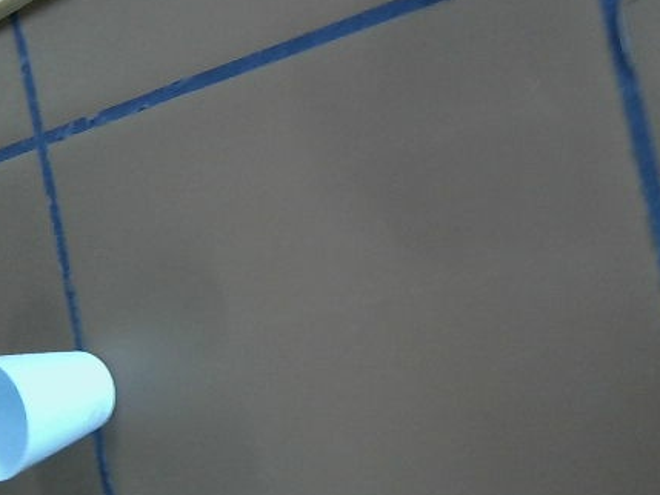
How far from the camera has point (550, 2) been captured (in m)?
0.361

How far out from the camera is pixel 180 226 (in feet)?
1.544

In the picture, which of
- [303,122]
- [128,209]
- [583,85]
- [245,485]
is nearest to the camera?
[583,85]

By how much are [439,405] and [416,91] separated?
175mm

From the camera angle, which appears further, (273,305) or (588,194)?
(273,305)

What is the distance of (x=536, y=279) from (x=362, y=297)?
0.330ft

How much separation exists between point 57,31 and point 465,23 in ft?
0.974

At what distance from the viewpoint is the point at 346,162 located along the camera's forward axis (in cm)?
41.5

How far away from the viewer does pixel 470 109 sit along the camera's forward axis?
0.381 m

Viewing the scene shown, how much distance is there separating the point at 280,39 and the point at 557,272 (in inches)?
8.38

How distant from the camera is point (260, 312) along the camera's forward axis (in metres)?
0.445

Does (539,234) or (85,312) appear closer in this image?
(539,234)

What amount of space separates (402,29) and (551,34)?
0.268 feet

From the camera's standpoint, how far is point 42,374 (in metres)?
0.449

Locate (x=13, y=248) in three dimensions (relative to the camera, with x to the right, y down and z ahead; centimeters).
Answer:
(-23.7, 0.1, 54.1)

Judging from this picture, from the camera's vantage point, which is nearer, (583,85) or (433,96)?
(583,85)

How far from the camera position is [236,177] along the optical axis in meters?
0.449

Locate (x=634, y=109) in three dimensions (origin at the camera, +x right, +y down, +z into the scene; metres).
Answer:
(0.149, -0.068, 0.345)

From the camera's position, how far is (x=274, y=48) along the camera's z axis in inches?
17.04

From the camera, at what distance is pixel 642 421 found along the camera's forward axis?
34.9 centimetres

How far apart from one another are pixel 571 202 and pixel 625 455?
5.16 inches

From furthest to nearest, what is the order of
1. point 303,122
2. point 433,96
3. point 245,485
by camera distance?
point 245,485, point 303,122, point 433,96

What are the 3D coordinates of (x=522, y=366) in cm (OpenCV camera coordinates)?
(10.2, 6.3, 37.4)
